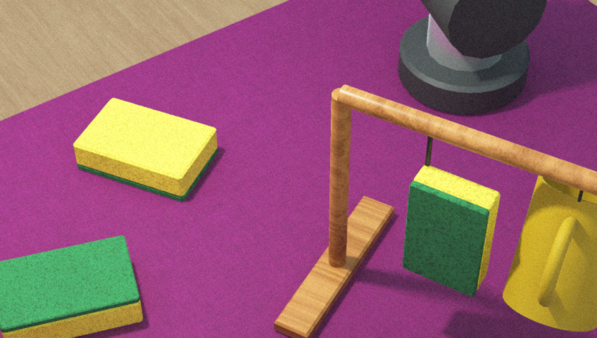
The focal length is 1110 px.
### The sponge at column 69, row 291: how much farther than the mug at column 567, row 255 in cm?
12.0 centimeters.

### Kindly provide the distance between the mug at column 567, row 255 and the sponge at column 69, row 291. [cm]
38.6 centimeters.

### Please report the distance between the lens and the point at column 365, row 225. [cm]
95.4 centimeters.

